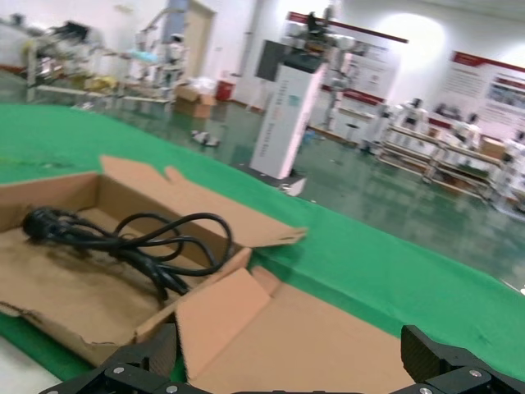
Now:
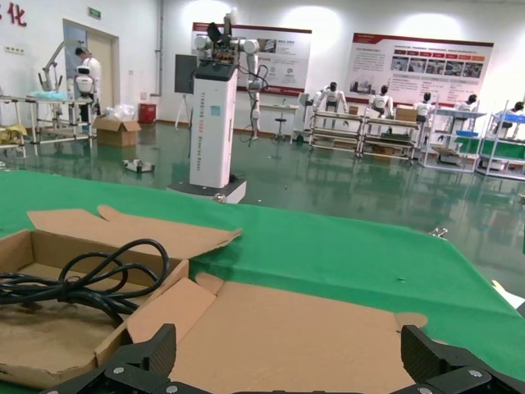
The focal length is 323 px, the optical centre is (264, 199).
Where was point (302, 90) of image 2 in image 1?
[382, 100]
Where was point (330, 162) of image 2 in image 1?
[393, 181]
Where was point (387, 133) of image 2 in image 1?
[464, 165]
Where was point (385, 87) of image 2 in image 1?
[474, 115]
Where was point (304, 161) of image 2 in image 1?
[366, 173]
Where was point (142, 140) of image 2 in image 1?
[213, 116]
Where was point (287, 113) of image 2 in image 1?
[361, 121]
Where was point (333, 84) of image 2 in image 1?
[417, 100]
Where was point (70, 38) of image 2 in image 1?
[172, 7]
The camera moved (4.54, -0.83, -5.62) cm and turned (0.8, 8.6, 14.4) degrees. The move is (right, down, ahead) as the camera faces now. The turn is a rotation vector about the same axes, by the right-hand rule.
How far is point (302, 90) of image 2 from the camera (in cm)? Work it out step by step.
Match in image 1: (382, 100)
Lens distortion: small
Corrected for the turn = (382, 100) rotated by (-0.8, -8.6, -14.4) degrees = (303, 89)
Disparity in x = 303 − 302 = 1 px, too small to triangulate
Depth ≈ 643.9 cm
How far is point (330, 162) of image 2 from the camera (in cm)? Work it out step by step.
Match in image 1: (393, 181)
Lens distortion: small
Corrected for the turn = (393, 181) rotated by (-0.8, -8.6, -14.4) degrees = (333, 162)
Disparity in x = 333 − 330 = 3 px, too small to triangulate
Depth ≈ 533.7 cm
